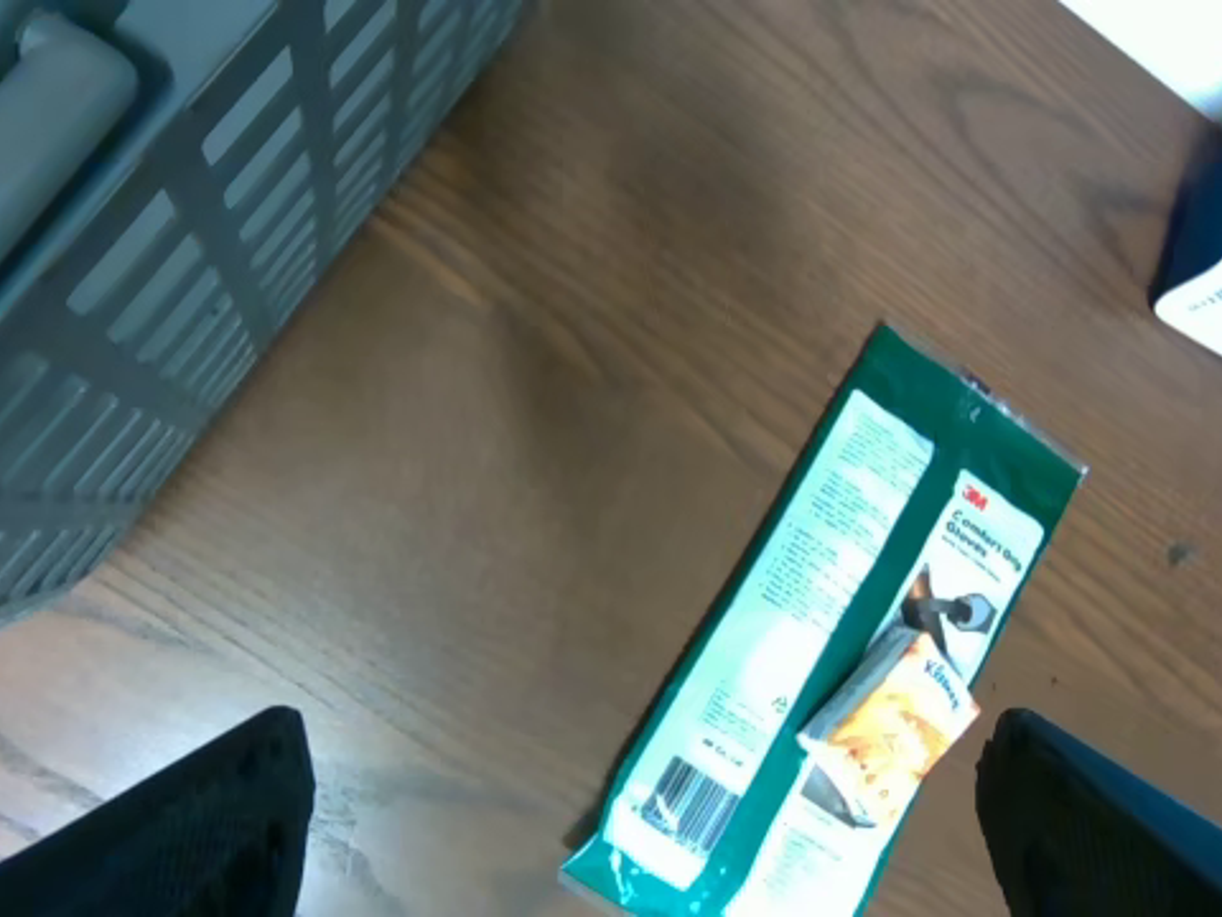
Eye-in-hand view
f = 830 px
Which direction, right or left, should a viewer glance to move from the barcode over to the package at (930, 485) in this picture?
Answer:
right
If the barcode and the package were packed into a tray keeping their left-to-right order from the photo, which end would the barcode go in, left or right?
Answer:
left
